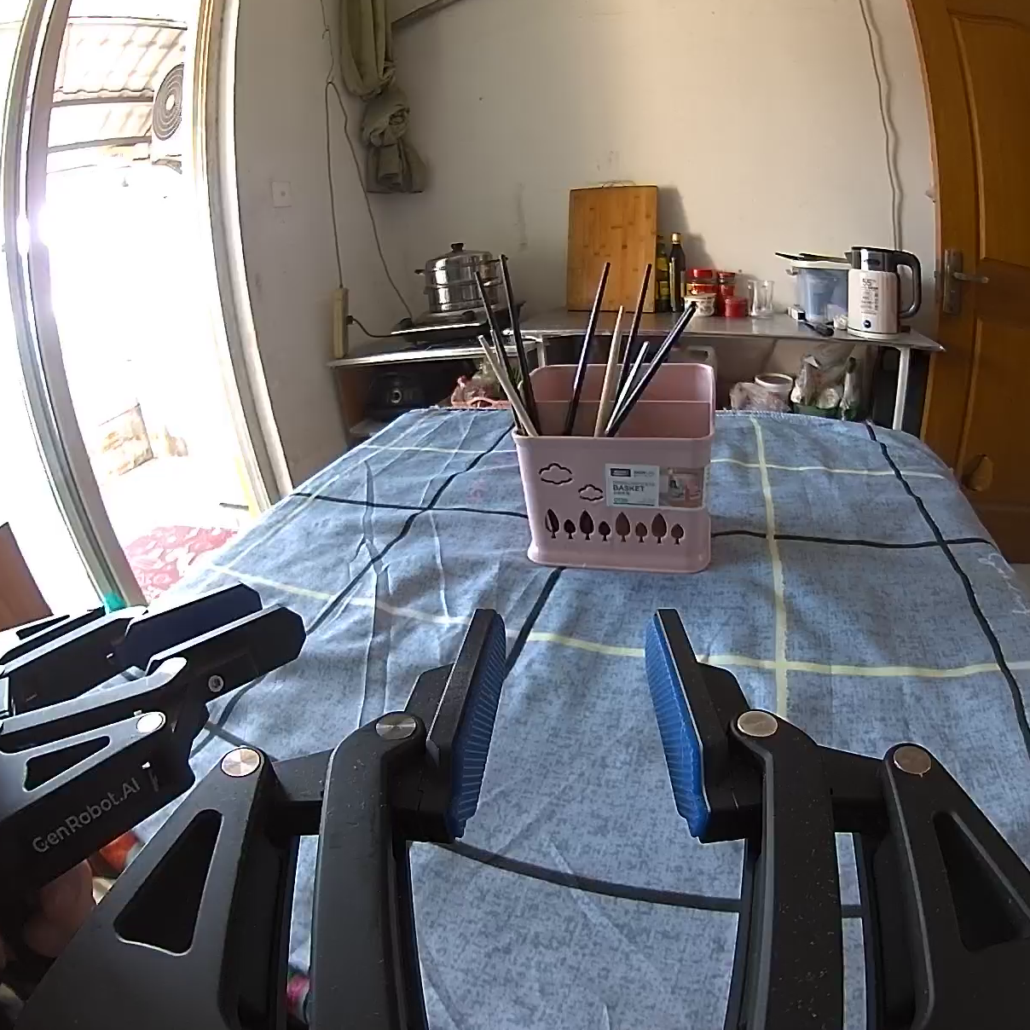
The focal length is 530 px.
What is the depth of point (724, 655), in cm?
30.9
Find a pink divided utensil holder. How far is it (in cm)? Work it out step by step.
Pixel: (624, 500)
Edges: (519, 463), (708, 468)
Size in pixels = √((708 - 519)² + (468 - 463)²) = 189 px
Physical size ≈ 13.9 cm
Distance = focal length × physical size / size in pixels = 530 × 13.9 / 189 = 39.0 cm
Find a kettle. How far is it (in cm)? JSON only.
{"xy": [875, 281], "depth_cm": 108.2}
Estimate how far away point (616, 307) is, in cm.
167.2
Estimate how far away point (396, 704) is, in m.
0.29
